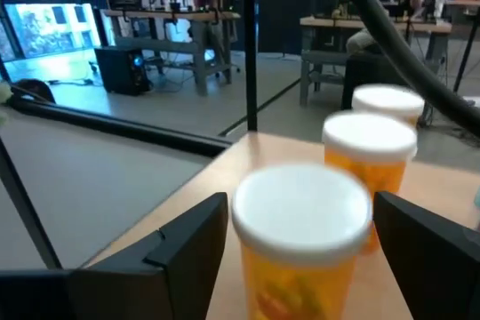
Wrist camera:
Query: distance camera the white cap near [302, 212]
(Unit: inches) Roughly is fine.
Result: 4 inches
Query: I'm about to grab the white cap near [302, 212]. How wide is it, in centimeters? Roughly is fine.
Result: 4 centimeters
